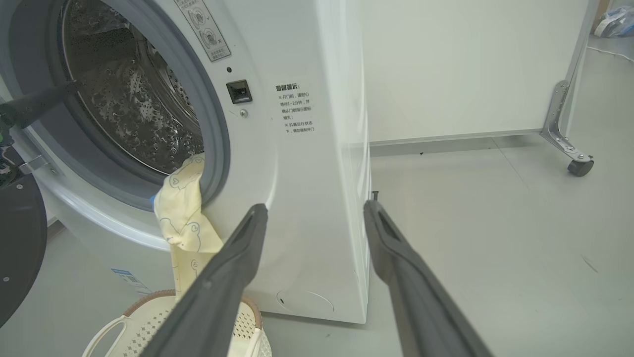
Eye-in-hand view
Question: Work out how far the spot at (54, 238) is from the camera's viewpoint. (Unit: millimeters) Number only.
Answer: 972

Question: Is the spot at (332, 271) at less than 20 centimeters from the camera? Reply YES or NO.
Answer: NO

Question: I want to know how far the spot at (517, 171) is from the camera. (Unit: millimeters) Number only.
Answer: 758

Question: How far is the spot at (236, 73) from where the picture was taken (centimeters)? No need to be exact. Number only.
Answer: 24

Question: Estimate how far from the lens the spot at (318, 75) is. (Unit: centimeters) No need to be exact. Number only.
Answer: 21

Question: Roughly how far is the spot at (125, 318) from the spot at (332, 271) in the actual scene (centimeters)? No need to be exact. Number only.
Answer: 42

